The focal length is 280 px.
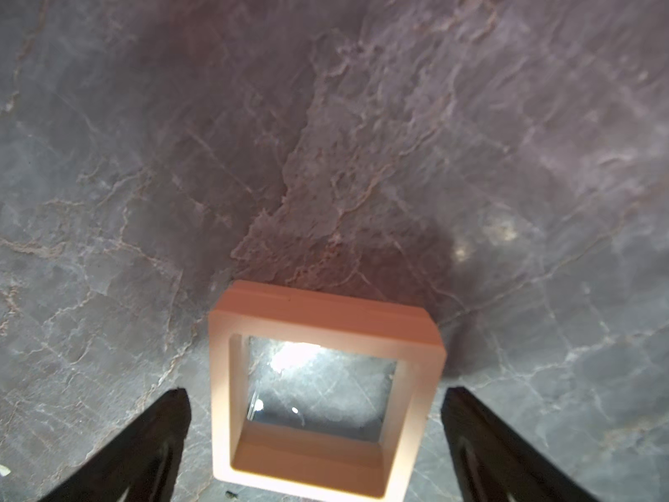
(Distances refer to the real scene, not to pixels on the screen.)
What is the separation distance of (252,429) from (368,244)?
0.088 m

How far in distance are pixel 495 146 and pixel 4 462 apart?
271mm

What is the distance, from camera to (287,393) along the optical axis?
0.380 ft

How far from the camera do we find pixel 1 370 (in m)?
0.120

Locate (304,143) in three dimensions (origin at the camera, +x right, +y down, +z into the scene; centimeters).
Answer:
(-1.0, -3.1, 8.5)

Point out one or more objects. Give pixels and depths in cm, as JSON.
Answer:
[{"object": "pale beige box", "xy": [323, 313], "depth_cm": 8.7}, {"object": "grey tabletop", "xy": [89, 174], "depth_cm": 8.9}]

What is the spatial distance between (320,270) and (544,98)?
77 millimetres

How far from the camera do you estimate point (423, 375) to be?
0.085 m

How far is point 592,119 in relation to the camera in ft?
0.265

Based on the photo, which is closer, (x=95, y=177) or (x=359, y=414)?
(x=95, y=177)

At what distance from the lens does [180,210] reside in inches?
3.64

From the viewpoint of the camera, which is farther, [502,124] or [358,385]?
[358,385]

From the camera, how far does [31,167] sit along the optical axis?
0.293ft

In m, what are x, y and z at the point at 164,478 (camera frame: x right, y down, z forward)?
(-0.051, 0.063, 0.080)

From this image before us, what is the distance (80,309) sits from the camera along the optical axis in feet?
0.351

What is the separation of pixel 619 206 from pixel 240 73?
0.115 meters

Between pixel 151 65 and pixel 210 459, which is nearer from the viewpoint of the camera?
pixel 151 65

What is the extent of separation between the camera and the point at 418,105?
8.1cm
